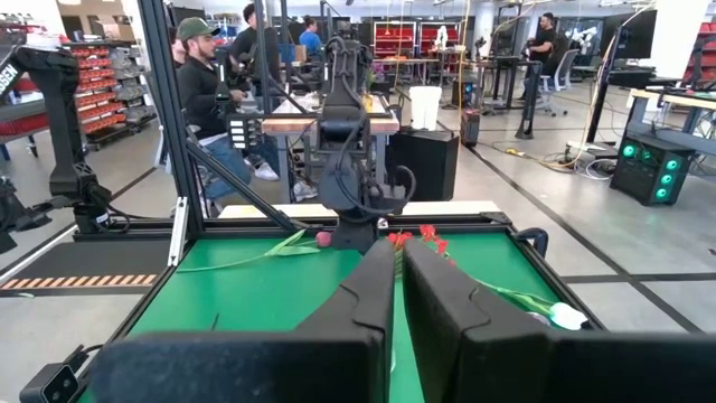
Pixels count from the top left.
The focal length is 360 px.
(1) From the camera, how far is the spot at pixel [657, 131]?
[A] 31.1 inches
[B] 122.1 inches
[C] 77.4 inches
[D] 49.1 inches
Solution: [B] 122.1 inches
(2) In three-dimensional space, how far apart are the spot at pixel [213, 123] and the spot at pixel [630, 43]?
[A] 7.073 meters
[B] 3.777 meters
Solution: [B] 3.777 meters
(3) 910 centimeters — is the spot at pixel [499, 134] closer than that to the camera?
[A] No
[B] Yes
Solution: [B] Yes
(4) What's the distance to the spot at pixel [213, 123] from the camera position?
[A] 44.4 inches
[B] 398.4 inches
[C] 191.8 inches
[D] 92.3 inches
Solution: [D] 92.3 inches
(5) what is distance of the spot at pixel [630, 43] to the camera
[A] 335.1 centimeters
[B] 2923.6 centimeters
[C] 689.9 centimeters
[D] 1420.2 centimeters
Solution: [A] 335.1 centimeters
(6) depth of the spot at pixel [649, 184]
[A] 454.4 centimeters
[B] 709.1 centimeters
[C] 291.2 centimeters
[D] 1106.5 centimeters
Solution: [C] 291.2 centimeters
